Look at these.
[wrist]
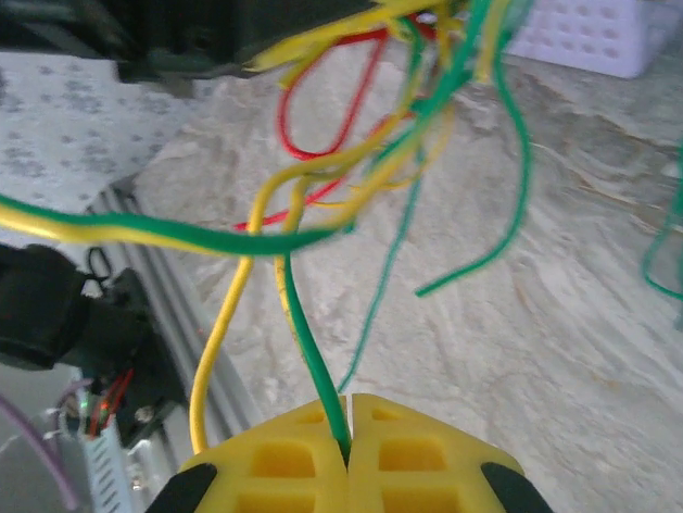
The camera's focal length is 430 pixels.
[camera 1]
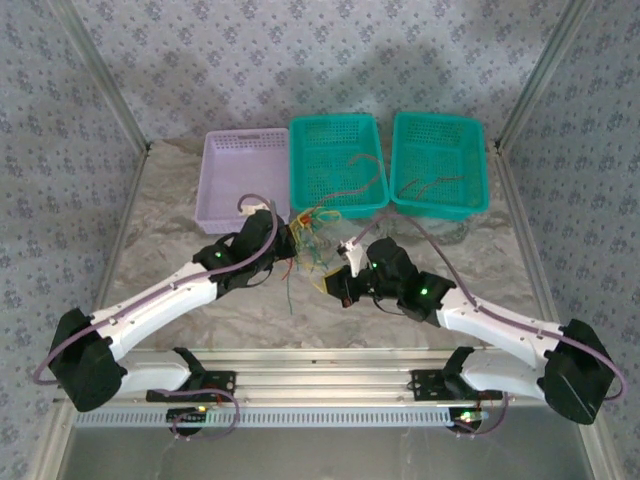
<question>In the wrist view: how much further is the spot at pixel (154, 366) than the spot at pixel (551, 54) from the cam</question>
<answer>Roughly 3.1 inches.</answer>
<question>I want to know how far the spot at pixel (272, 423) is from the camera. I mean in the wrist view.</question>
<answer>Roughly 3.1 inches.</answer>
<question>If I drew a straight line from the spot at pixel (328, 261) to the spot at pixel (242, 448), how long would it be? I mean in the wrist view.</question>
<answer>Roughly 10.6 inches.</answer>
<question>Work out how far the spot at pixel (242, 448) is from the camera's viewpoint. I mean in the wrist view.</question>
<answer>Roughly 2.7 inches.</answer>
